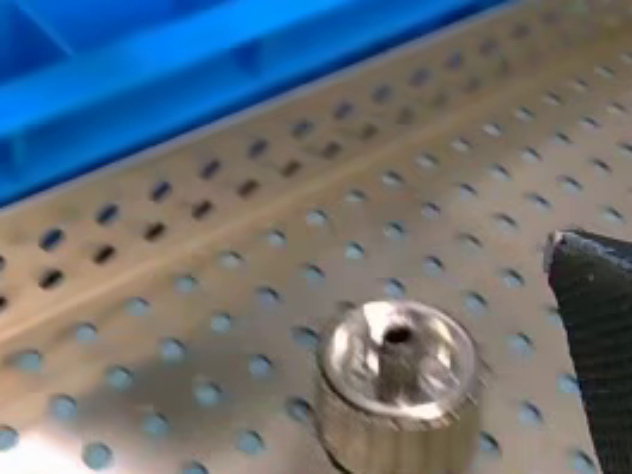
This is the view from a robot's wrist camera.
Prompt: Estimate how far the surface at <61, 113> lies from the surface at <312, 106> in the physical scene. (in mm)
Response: 79 millimeters

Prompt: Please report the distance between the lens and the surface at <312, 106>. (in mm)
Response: 248 millimeters

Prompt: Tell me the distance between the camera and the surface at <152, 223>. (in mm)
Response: 232 millimeters

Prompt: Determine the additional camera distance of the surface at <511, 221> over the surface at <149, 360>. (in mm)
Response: 61 millimeters

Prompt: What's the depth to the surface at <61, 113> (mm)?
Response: 188 millimeters

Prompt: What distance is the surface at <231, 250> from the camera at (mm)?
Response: 252 millimeters

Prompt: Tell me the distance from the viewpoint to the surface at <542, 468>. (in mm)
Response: 229 millimeters

